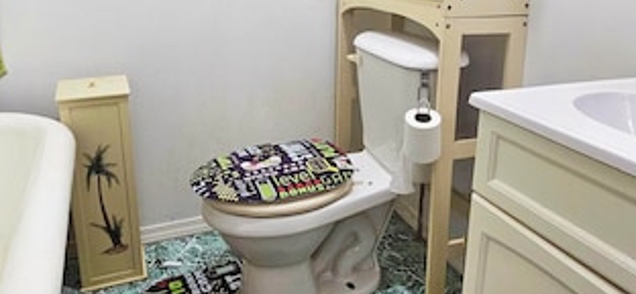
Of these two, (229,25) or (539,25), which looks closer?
(539,25)

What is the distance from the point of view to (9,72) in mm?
1724

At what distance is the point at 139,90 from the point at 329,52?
0.71 metres

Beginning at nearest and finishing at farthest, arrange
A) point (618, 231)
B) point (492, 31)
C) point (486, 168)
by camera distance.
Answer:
point (618, 231) → point (486, 168) → point (492, 31)

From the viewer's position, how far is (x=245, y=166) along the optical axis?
159 centimetres

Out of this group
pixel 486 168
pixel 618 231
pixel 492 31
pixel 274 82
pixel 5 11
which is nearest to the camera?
pixel 618 231

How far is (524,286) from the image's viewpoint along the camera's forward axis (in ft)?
3.16

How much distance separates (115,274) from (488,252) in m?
1.28

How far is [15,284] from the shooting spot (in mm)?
792

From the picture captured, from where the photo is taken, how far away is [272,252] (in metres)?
1.52

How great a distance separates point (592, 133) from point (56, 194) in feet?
3.18

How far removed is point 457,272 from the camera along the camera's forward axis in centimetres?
185

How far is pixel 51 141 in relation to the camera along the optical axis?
4.60ft

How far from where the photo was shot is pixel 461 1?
1.31 m

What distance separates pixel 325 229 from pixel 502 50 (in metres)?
0.74

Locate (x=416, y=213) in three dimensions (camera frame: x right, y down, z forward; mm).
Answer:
(390, 250, 2124)

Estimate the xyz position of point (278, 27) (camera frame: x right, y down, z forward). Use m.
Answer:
(-0.15, -0.45, 1.98)

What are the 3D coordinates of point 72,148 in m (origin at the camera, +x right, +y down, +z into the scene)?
(-0.62, 0.00, 1.41)

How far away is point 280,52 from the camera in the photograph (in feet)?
6.61

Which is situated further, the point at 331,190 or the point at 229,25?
the point at 229,25

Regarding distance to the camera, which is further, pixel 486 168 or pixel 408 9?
pixel 408 9

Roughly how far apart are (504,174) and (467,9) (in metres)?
0.54

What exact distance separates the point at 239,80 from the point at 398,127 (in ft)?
2.38
